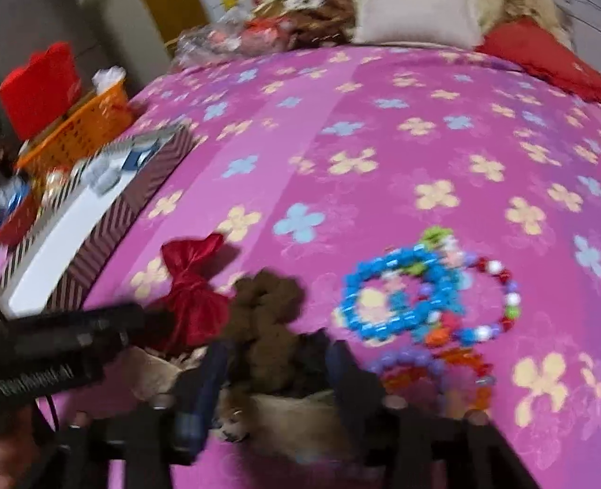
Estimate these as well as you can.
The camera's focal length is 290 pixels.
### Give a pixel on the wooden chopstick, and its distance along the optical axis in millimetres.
Not in this picture

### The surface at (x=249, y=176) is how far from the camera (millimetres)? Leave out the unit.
282

